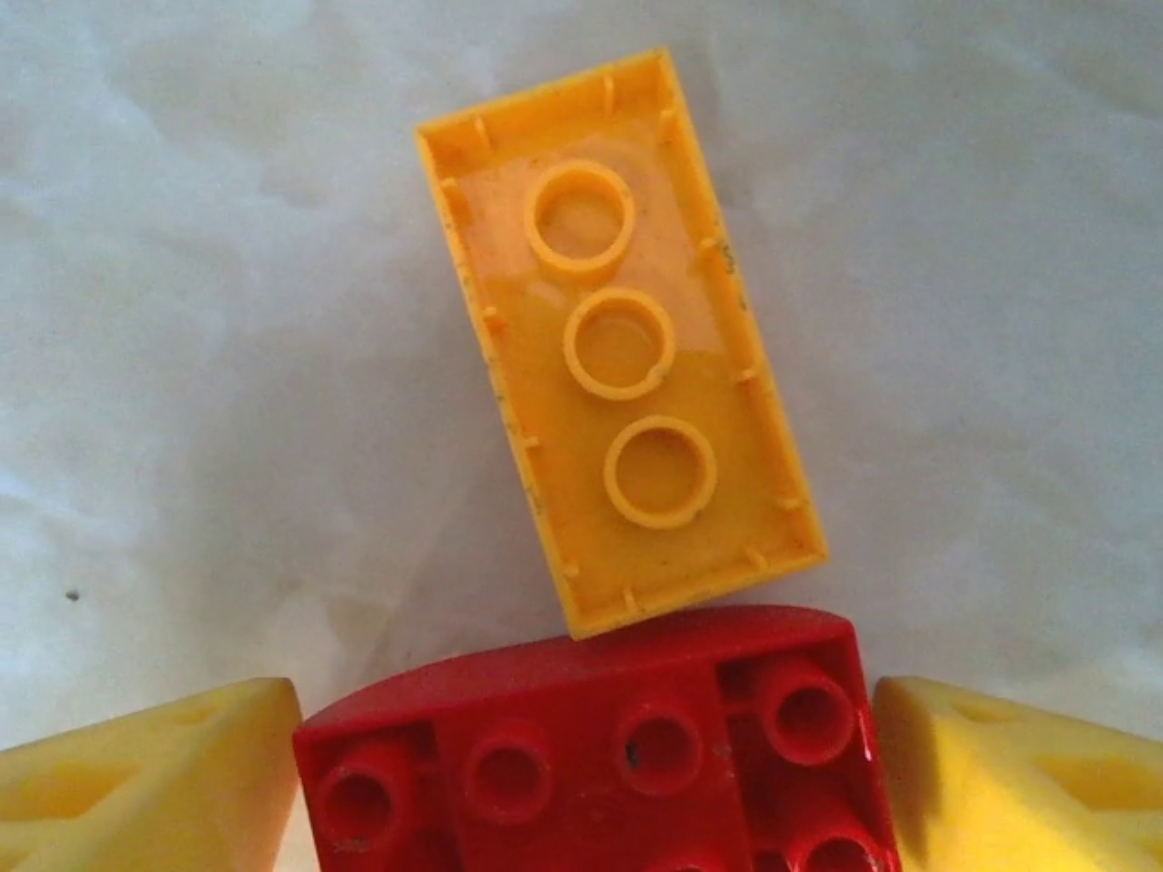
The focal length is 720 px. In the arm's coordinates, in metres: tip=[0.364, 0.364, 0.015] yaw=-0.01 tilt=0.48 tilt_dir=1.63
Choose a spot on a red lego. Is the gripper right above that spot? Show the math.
Red lego: pixel (598, 762)
Where the gripper would land: (586, 713)
Gap right in the picture ~ 0.002 m
Gap up in the picture ~ 0.001 m
Picture right, in the arm's axes = (cos(yaw), sin(yaw)) = (cos(-0.01), sin(-0.01)) = (1.000, -0.010)
Picture up, in the arm's axes = (-sin(yaw), cos(yaw)) = (0.010, 1.000)
Move = gap right * picture right + gap up * picture up = 0.002 * (1.000, -0.010) + 0.001 * (0.010, 1.000) = (0.002, 0.001) m
New position = tip + move = (0.364, 0.364) + (0.002, 0.001) = (0.366, 0.365) m
Length of the move = sqrt(0.002**2 + 0.001**2) = 0.002 m
Lined up (within 0.02 m)? 0.002 < 0.02, so yes
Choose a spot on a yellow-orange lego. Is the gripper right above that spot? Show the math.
Yellow-orange lego: pixel (618, 347)
Where the gripper would land: (586, 713)
Gap right in the picture ~ 0.005 m
Gap up in the picture ~ 0.046 m
Picture right, in the arm's axes = (cos(yaw), sin(yaw)) = (cos(-0.01), sin(-0.01)) = (1.000, -0.010)
Picture up, in the arm's axes = (-sin(yaw), cos(yaw)) = (0.010, 1.000)
Move = gap right * picture right + gap up * picture up = 0.005 * (1.000, -0.010) + 0.046 * (0.010, 1.000) = (0.005, 0.046) m
New position = tip + move = (0.364, 0.364) + (0.005, 0.046) = (0.369, 0.410) m
Length of the move = sqrt(0.005**2 + 0.046**2) = 0.046 m
Lined up (within 0.02 m)? 0.046 >= 0.02, so no
